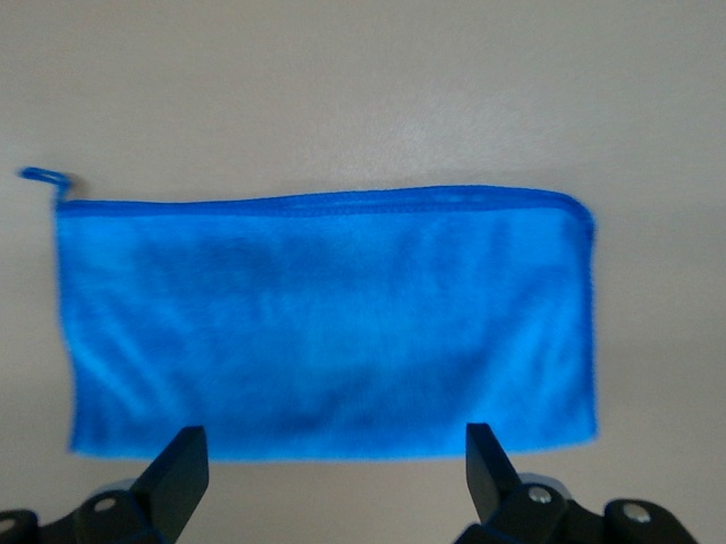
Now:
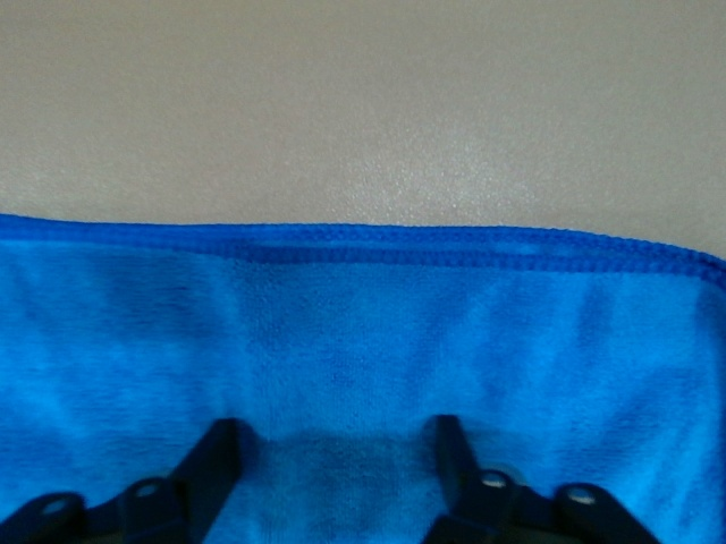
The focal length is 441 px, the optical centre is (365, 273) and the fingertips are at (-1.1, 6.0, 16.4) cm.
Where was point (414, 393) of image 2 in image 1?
[394, 291]
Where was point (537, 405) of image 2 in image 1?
[468, 293]
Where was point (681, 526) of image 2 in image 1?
[559, 362]
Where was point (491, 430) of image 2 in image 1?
[442, 311]
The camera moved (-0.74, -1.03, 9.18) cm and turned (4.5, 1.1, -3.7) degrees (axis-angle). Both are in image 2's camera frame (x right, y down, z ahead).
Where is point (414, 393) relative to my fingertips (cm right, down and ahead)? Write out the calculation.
In image 1: (394, 291)
Lens distortion: small
With the camera's turn undone = (394, 291) rotated by (-4.5, -1.1, 3.7) degrees = (383, 327)
Disparity in y = 327 - 393 = -66 px
Pixels from centre = 327 - 273 = 54 px
Depth = (focal length * move down - pixels from centre * move ahead) / disparity = (441 * (-1.03) - 54 * 9.18) / (-66) = (-454.23 - 495.72) / (-66) = -949.95 / (-66) = 14.4 cm
Right of the camera = (x - centre x) * depth / focal length = (414 - 365) * 14.4 / 441 = 1.6 cm
Down from the camera = (y - centre y) * depth / focal length = (393 - 273) * 14.4 / 441 = 3.9 cm
From the fingertips = (right, down, depth) - fingertips = (1.6, 3.9, 14.4) - (-1.1, 6.0, 16.4) = (2.7, -2.1, -2.0) cm
Between the fingers? no
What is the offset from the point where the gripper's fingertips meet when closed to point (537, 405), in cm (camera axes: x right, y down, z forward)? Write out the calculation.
In image 1: (468, 293)
Lens distortion: small
With the camera's turn undone = (468, 293) rotated by (-4.5, -1.1, 3.7) degrees = (457, 334)
Disparity in x = 457 - 537 = -80 px
Pixels from centre = 457 - 365 = 92 px
Depth = (focal length * move right - pixels from centre * move ahead) / disparity = (441 * (-0.74) - 92 * 9.18) / (-80) = (-326.34 - 844.56) / (-80) = -1170.9 / (-80) = 14.6 cm
Right of the camera = (x - centre x) * depth / focal length = (537 - 365) * 14.6 / 441 = 5.7 cm
Down from the camera = (y - centre y) * depth / focal length = (405 - 273) * 14.6 / 441 = 4.4 cm
From the fingertips = (right, down, depth) - fingertips = (5.7, 4.4, 14.6) - (-1.1, 6.0, 16.4) = (6.8, -1.6, -1.8) cm
Between the fingers? no
